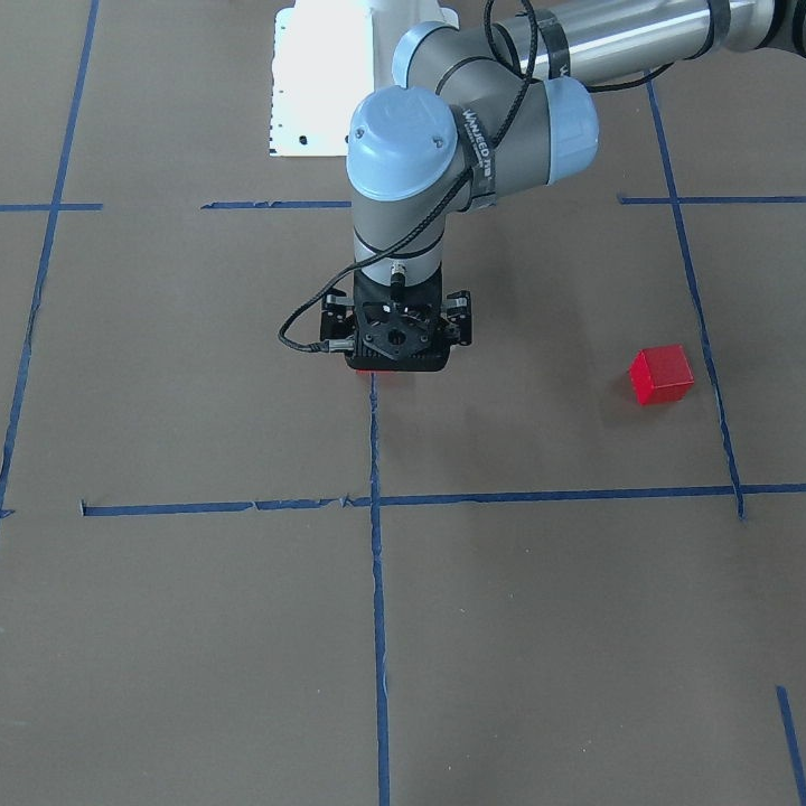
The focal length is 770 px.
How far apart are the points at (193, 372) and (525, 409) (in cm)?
38.4
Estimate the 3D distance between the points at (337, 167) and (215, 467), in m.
0.43
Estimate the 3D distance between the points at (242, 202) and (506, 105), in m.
0.52
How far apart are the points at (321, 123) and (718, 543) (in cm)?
72.1
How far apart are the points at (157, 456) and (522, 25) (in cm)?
56.7
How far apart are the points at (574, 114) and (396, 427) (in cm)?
40.9
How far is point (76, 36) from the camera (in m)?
1.09
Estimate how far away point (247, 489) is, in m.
0.84
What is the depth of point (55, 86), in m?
1.06
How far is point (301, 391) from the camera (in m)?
0.89
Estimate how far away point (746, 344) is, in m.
0.94
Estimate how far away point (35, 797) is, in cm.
70.6
